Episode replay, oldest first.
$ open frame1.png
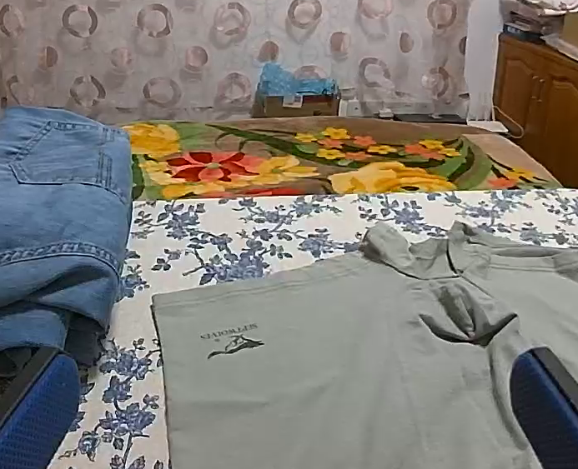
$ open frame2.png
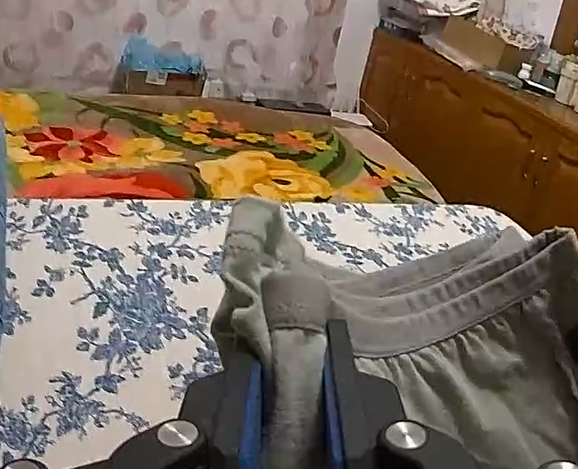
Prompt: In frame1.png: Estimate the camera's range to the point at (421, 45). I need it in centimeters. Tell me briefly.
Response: Maybe 207.7 cm.

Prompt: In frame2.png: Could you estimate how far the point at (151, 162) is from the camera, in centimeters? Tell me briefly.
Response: Its depth is about 112.4 cm.

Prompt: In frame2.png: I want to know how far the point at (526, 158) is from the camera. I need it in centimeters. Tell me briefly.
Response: The point at (526, 158) sits about 153.0 cm away.

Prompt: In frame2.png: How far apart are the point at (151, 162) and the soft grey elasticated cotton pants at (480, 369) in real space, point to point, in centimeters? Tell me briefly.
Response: 104.1 cm

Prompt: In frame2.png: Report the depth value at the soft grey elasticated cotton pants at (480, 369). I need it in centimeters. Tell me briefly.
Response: It's 17.9 cm away.

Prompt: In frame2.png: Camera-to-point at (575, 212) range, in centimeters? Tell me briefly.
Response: Close to 136.3 cm.

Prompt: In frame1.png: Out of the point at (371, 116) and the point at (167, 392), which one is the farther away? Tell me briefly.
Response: The point at (371, 116).

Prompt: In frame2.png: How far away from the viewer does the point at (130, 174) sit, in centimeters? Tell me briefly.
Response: The depth is 101.8 cm.

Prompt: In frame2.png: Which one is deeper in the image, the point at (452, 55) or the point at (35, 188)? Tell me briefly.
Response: It would be the point at (452, 55).

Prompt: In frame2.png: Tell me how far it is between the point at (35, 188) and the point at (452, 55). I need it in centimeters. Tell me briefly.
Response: Looks like 158.8 cm.

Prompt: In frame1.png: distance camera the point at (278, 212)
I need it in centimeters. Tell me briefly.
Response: Roughly 50.4 cm.

